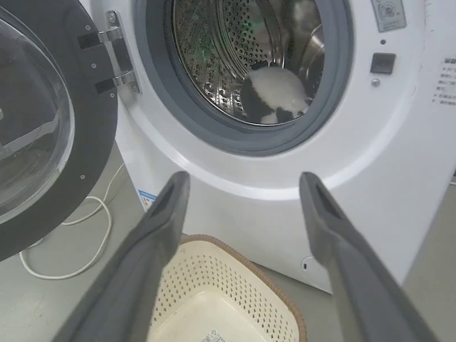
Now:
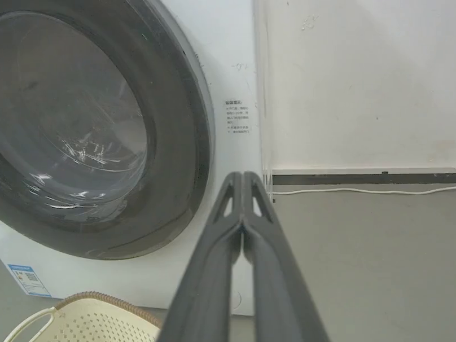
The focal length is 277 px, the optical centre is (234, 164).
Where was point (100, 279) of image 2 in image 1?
[216, 225]
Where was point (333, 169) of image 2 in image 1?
out of view
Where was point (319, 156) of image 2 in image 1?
out of view
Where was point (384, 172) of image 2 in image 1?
out of view
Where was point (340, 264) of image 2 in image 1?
out of view
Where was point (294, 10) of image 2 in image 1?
out of view
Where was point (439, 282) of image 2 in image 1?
out of view
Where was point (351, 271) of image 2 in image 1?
out of view
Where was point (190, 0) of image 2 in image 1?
out of view
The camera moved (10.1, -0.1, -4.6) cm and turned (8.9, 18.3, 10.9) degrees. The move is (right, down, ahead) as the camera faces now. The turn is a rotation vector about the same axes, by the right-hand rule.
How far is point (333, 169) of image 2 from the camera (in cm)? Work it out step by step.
Match in image 1: out of view, so can't triangulate
Depth by eye ≈ 98.4 cm
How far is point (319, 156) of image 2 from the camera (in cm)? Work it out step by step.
Match in image 1: out of view, so can't triangulate
Depth by eye ≈ 96.9 cm
